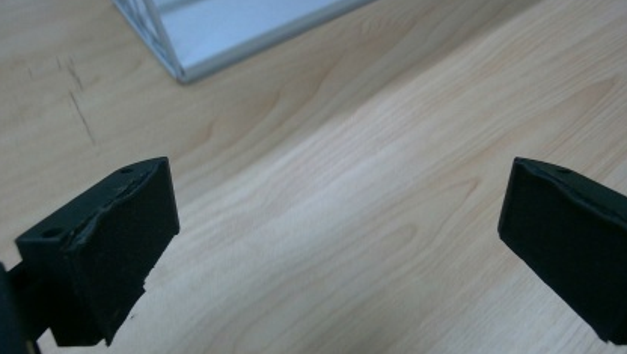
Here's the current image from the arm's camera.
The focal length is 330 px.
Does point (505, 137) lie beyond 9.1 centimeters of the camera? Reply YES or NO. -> YES
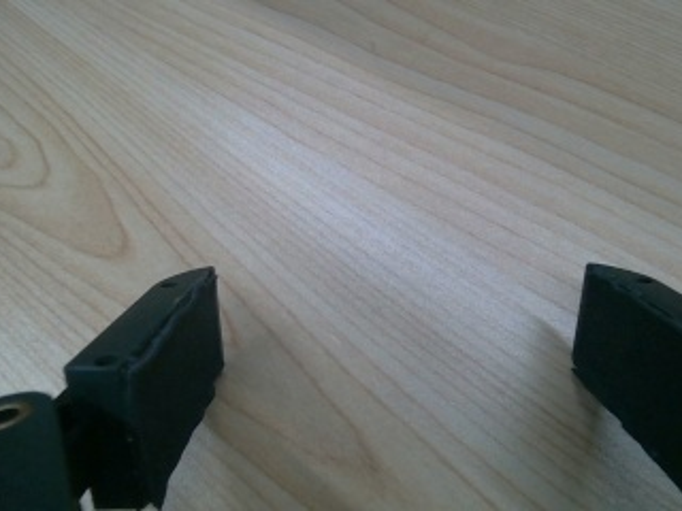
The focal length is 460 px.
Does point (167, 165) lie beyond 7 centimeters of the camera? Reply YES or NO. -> YES
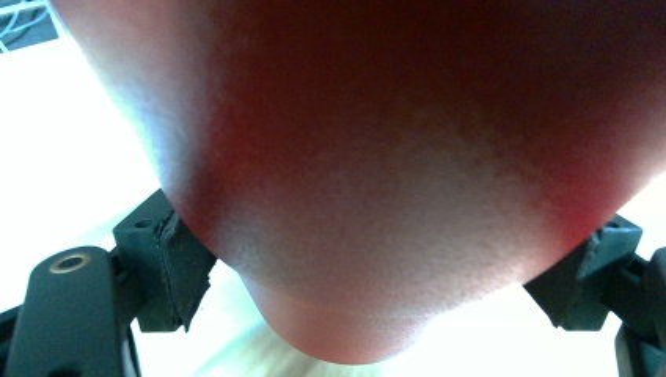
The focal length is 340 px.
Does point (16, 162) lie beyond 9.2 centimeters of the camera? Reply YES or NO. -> YES
